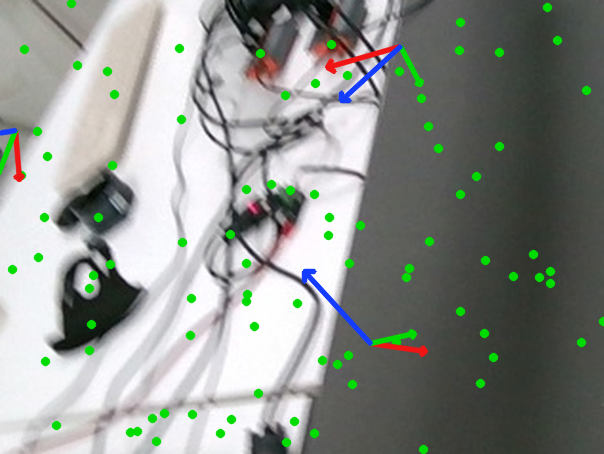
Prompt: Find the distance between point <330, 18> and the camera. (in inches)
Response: 38.6 inches

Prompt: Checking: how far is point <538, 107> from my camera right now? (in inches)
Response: 27.1 inches

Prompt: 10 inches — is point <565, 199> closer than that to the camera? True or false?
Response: False

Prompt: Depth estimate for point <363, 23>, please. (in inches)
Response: 37.9 inches

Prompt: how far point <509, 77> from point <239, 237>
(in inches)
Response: 13.1 inches

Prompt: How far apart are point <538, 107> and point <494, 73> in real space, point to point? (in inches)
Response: 3.4 inches

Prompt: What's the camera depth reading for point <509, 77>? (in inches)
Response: 29.1 inches

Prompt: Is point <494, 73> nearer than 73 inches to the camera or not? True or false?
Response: True

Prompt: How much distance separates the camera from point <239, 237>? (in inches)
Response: 32.6 inches

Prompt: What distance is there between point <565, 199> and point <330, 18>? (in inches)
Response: 19.1 inches

